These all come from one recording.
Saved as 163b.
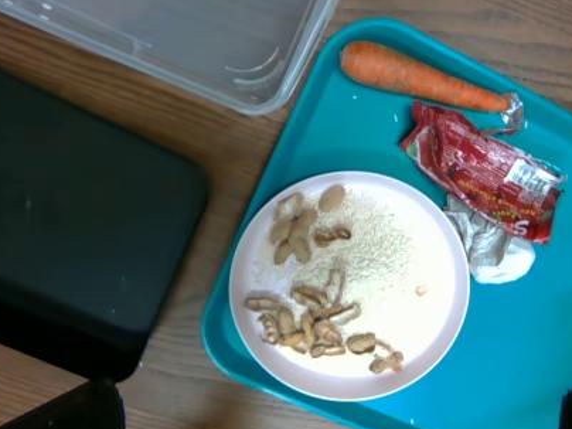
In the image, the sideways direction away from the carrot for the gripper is left.
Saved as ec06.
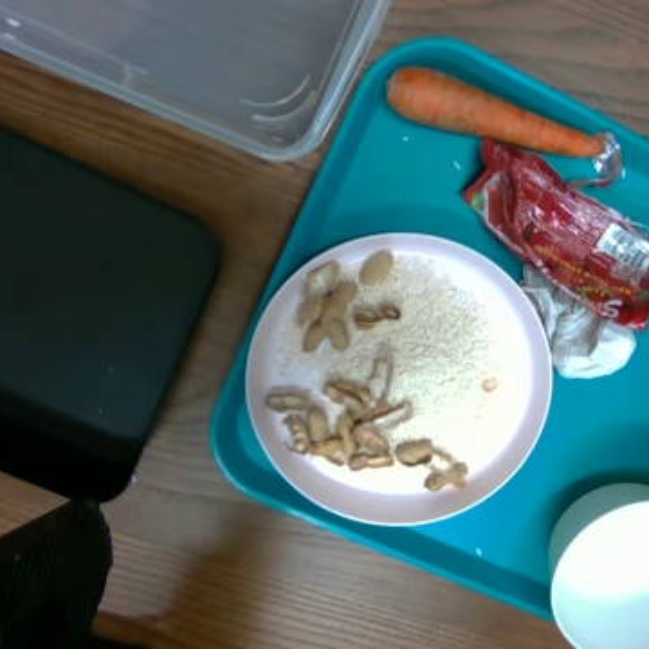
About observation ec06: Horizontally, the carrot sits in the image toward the right.
